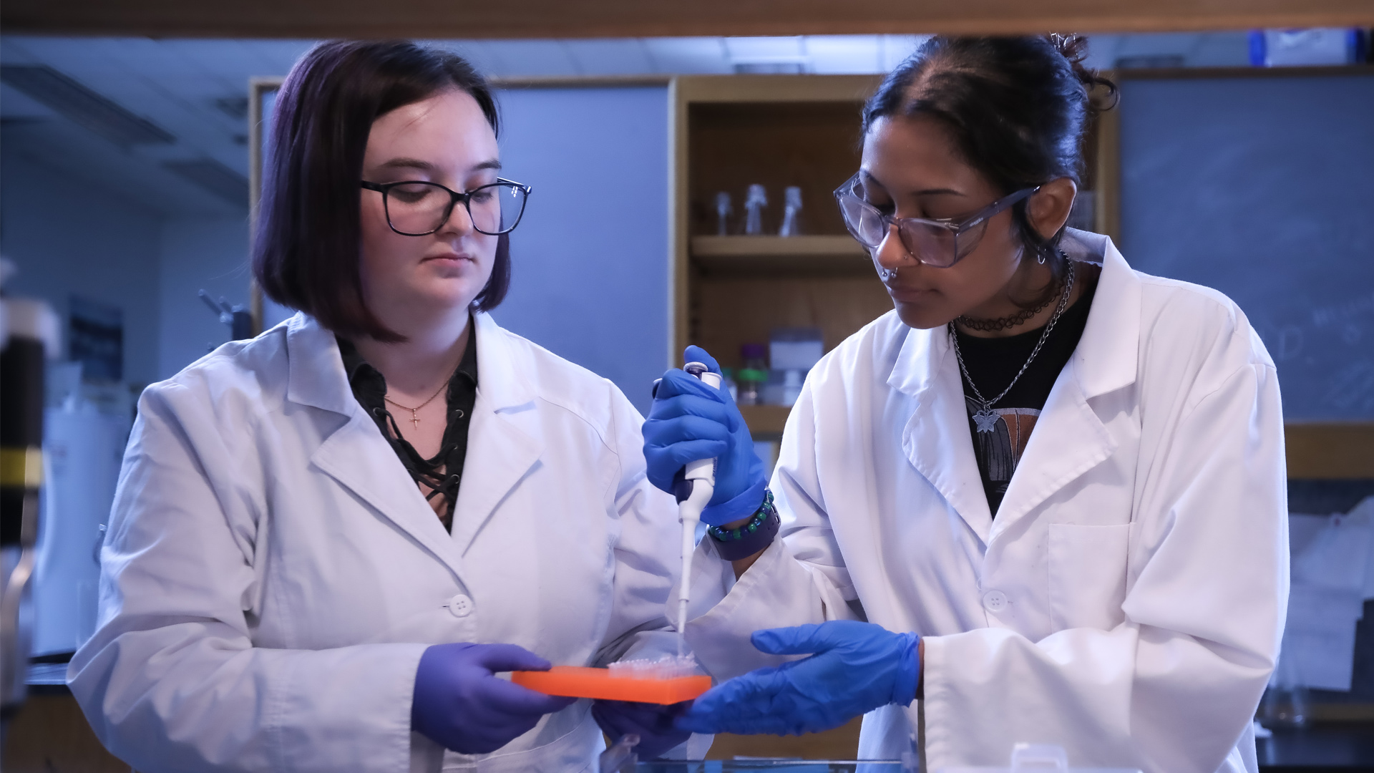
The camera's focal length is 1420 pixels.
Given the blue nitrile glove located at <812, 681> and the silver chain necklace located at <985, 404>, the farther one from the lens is the silver chain necklace.
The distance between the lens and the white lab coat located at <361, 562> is 106.6 centimeters.
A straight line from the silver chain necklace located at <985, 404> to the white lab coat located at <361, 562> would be 51.7 centimeters long.
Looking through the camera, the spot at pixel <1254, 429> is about 103.2 centimeters away.
